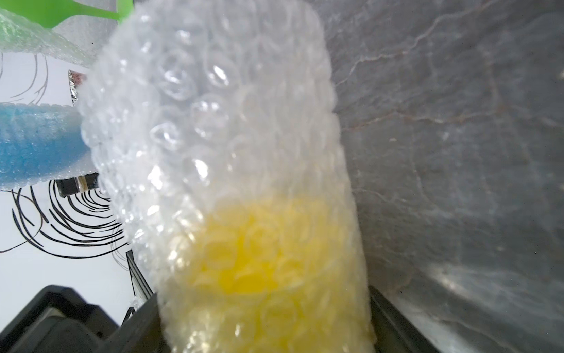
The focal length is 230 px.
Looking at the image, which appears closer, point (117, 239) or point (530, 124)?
point (530, 124)

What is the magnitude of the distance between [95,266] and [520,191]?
2.582 feet

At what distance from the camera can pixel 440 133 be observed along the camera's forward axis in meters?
0.082

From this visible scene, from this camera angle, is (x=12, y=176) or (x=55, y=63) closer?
(x=12, y=176)

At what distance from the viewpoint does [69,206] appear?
51.3cm

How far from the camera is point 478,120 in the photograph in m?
0.075

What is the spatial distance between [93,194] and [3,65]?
29.1 cm

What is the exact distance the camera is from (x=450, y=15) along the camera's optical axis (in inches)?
2.90

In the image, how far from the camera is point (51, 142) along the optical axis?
23.2 centimetres

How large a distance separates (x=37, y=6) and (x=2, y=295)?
60.0cm

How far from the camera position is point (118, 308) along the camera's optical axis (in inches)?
25.16

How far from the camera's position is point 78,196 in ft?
1.710

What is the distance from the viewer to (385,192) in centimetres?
10.0

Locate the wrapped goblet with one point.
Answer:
(246, 258)

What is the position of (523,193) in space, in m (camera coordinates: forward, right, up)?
(0.073, 0.071, -0.004)

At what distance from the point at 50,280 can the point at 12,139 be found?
1.633 feet

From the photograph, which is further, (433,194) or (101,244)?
(101,244)

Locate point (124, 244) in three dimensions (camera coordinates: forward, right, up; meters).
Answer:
(0.615, -0.444, -0.177)
